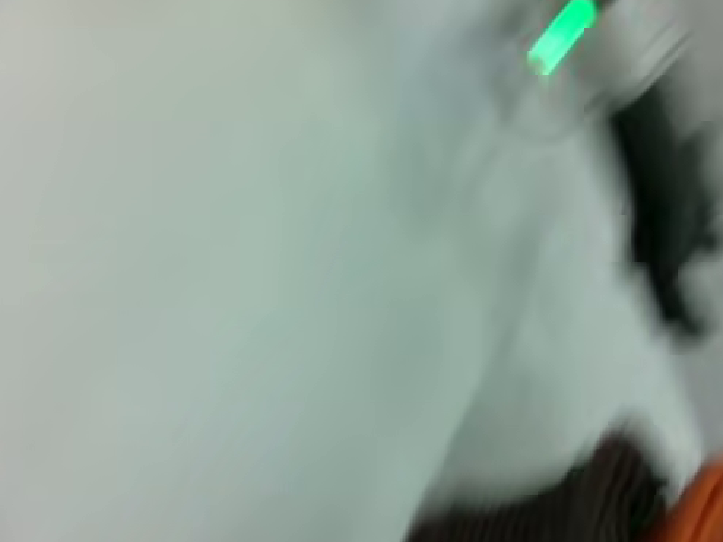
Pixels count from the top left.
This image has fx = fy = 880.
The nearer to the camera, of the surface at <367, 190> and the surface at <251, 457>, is the surface at <251, 457>.
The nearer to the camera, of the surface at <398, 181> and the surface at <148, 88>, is the surface at <148, 88>.
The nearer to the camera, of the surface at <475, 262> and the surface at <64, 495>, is the surface at <64, 495>.
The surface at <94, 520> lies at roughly 26.5 centimetres from the camera.
